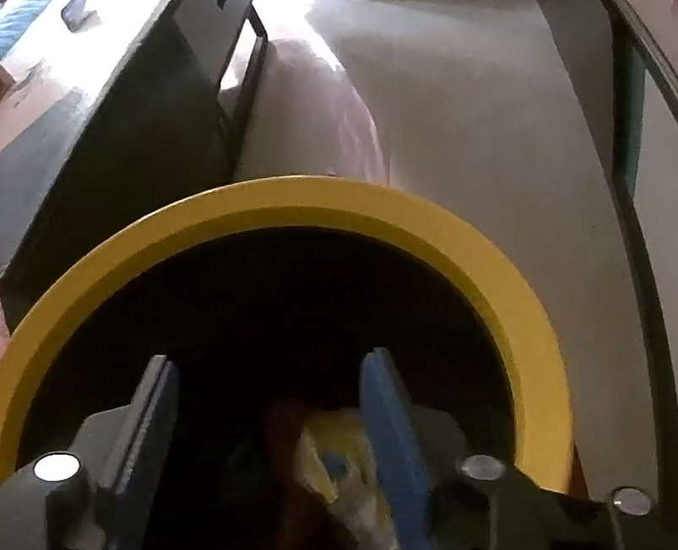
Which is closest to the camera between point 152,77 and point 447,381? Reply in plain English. Of point 152,77 and point 447,381, the camera is closer to point 447,381.
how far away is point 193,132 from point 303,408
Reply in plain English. Taking depth into account, point 303,408 and point 193,132 are 757 millimeters apart.
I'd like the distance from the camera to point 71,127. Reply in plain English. The depth at point 71,127 is 664 millimeters.
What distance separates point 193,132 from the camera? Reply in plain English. The distance from the camera to point 193,132 is 978 millimeters.
